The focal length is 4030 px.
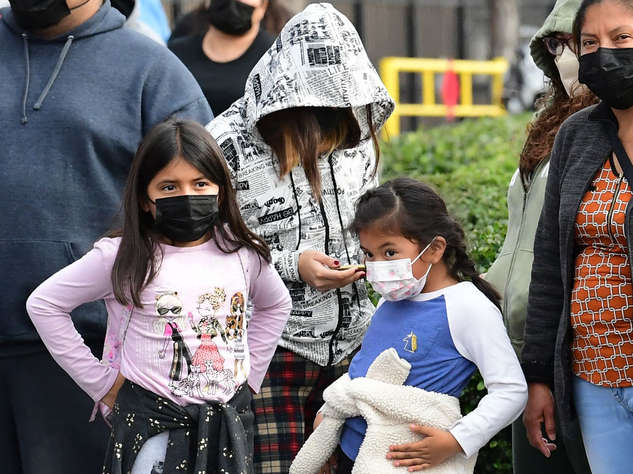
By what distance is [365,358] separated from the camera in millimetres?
10940

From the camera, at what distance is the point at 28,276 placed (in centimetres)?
1211

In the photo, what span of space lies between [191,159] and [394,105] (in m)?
1.30

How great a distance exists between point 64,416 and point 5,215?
662 mm

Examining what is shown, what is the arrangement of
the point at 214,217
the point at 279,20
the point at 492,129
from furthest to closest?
1. the point at 492,129
2. the point at 279,20
3. the point at 214,217

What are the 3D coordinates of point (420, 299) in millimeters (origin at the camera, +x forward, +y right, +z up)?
(10880, 280, -168)

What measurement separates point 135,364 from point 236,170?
3.26ft

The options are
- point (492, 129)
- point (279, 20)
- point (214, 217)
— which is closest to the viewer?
point (214, 217)

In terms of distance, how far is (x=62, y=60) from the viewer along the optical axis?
12.4 metres

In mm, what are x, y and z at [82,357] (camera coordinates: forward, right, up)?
(10985, -637, -329)

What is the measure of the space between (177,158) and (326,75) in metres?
0.74

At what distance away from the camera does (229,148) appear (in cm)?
1157

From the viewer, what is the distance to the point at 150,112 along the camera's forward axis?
1242cm

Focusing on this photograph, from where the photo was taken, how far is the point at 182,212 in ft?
35.0

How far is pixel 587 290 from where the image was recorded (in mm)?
10698

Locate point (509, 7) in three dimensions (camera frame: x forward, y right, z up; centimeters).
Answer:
(6729, 322, 383)

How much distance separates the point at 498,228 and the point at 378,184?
3.77m

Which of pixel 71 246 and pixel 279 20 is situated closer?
pixel 71 246

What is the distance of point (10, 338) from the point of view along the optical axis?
1221 centimetres

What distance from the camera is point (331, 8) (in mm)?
11677

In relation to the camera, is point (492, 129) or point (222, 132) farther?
point (492, 129)

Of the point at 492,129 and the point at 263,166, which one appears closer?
the point at 263,166

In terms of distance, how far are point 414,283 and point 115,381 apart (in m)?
0.88
